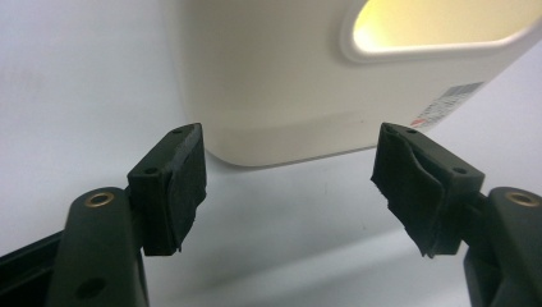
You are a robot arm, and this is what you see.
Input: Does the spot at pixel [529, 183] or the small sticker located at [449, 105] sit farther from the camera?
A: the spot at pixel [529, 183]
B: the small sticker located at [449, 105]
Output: A
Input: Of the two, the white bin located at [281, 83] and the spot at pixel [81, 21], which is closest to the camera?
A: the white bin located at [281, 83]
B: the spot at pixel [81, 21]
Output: A
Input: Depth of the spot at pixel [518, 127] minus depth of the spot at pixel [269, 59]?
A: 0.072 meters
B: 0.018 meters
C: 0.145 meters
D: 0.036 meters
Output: C
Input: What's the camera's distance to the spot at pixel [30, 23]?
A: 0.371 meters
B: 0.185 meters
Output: B
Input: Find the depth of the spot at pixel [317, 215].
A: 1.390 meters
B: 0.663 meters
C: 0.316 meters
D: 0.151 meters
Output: D
